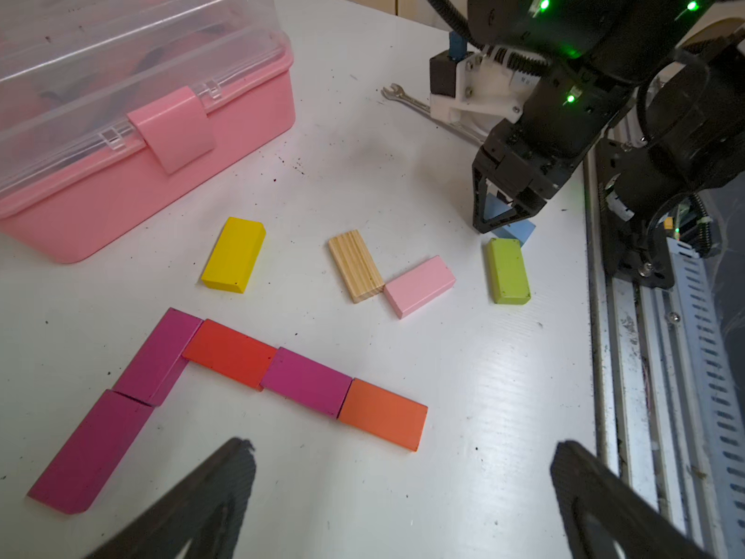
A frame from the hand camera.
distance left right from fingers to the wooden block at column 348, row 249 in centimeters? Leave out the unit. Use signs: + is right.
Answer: -5.0
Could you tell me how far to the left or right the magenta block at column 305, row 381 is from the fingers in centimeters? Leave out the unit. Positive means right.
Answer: -7.2
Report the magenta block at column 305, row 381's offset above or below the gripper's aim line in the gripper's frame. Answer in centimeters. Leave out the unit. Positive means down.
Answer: 7.7
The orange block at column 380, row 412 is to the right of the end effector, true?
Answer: no
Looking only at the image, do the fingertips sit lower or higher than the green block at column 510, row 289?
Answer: lower
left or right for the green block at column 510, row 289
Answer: right
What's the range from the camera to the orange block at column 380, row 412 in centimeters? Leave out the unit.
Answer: 22.4
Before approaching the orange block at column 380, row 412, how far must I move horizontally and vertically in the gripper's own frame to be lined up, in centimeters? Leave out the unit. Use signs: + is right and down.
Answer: -1.8, 9.4
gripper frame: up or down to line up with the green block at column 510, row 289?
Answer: down
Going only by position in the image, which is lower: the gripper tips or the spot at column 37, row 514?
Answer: the spot at column 37, row 514
